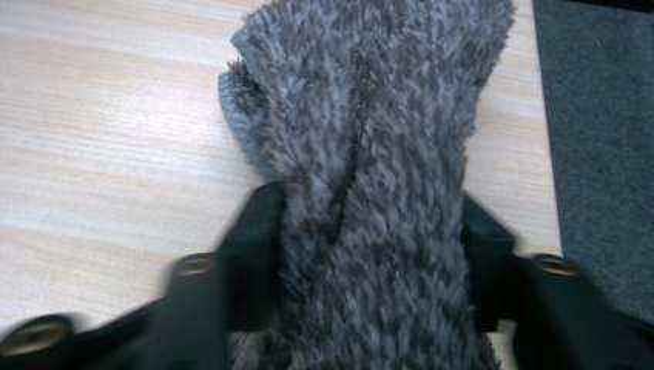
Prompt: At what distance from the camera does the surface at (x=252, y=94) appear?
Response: Around 106 millimetres.

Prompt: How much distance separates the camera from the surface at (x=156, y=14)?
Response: Around 158 millimetres.

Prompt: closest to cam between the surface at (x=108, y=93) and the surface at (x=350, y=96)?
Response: The surface at (x=350, y=96).

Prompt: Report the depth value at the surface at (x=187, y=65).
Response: Around 146 millimetres.

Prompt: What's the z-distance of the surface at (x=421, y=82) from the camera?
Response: Around 85 millimetres.

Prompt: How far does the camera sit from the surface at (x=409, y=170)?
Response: Around 78 millimetres.

